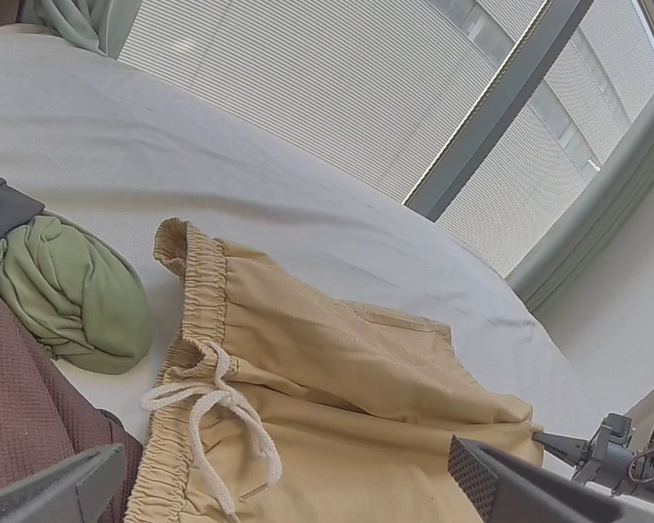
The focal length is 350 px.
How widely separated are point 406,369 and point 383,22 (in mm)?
1225

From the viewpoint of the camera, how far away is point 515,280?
174.9 cm

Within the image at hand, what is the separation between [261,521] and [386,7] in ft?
4.511

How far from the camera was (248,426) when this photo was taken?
0.213 meters

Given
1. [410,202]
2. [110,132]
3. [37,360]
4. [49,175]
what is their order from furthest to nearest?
1. [410,202]
2. [110,132]
3. [49,175]
4. [37,360]

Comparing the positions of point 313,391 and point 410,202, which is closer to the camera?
point 313,391

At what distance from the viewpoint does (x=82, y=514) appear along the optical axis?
5.6 cm

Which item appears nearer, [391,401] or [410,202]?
[391,401]

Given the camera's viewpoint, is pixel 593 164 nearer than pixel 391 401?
No

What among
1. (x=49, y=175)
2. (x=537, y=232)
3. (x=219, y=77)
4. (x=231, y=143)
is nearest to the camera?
(x=49, y=175)

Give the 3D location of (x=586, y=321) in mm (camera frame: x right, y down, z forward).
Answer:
(1478, 322, 1727)

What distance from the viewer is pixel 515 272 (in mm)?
1767

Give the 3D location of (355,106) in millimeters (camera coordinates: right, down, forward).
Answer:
(113, -575, 1236)

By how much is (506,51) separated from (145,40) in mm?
1362

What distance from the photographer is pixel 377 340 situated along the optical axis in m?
0.292

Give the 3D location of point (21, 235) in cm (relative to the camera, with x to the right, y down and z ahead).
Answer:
(-20.4, -1.9, 17.9)

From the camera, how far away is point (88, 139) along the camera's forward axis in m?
0.393

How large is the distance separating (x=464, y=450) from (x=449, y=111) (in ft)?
4.925

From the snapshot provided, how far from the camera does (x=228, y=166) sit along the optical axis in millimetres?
592

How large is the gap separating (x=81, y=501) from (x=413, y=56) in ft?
4.706

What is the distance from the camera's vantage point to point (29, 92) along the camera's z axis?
0.393m

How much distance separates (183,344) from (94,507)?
0.164 metres

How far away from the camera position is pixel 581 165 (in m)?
1.548
